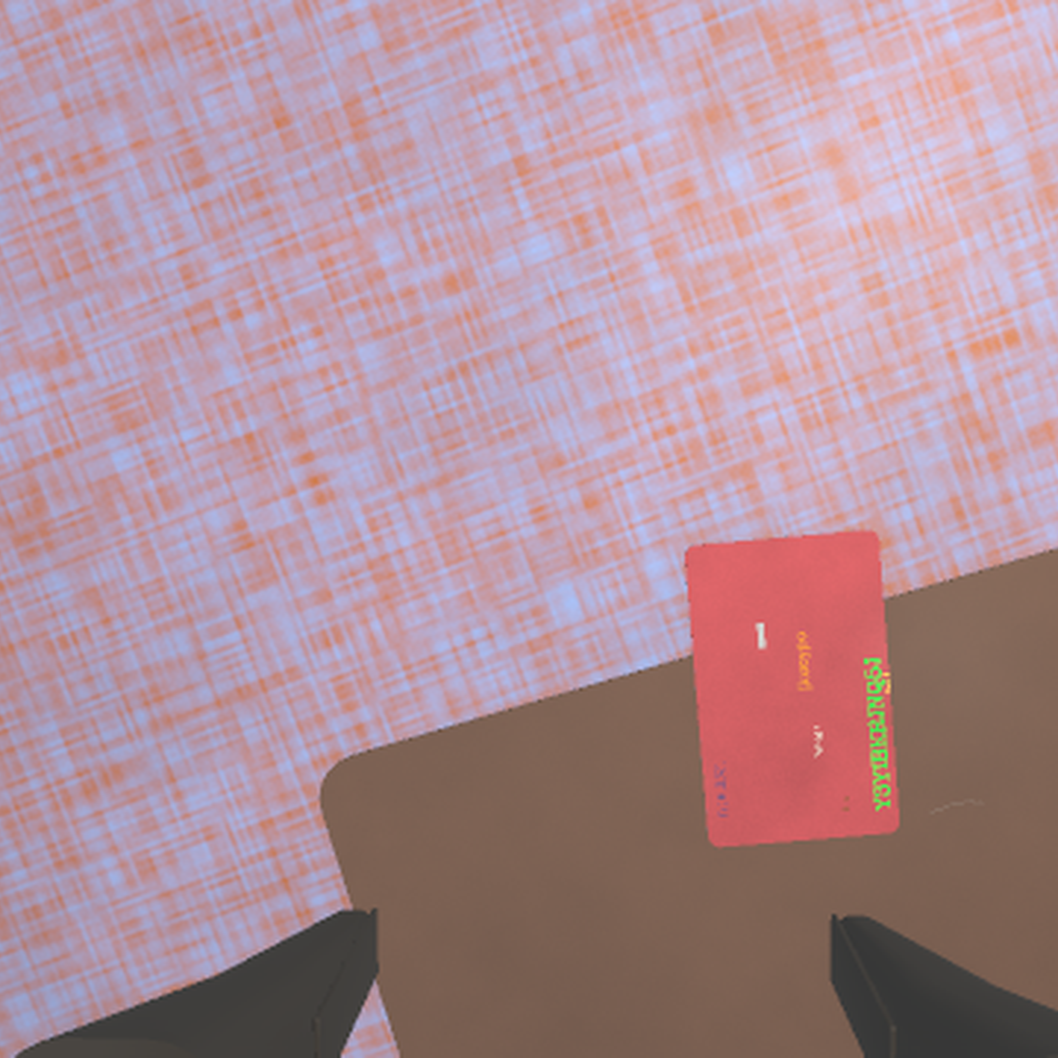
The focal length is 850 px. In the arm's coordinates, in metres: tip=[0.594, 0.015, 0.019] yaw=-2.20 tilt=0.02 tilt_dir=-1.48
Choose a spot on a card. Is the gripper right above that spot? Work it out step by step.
Card: at (792, 689)
Going straight down, the gripper lands at: (598, 758)
Error right in the picture ≈ 0.054 m
Error up in the picture ≈ 0.019 m
Picture right, in the arm's axes = (cos(yaw), sin(yaw)) = (cos(-2.20), sin(-2.20)) = (-0.589, -0.808)
Picture up, in the arm's axes = (-sin(yaw), cos(yaw)) = (0.808, -0.589)
Move = error right × picture right + error up × picture up = 0.054 × (-0.589, -0.808) + 0.019 × (0.808, -0.589) = (-0.016, -0.055) m
New position = tip + move = (0.594, 0.015) + (-0.016, -0.055) = (0.578, -0.040) m
Distance to move = √((-0.016)² + (-0.055)²) = 0.057 m
Lined up (within 0.02 m)? 0.057 ≥ 0.02, so no
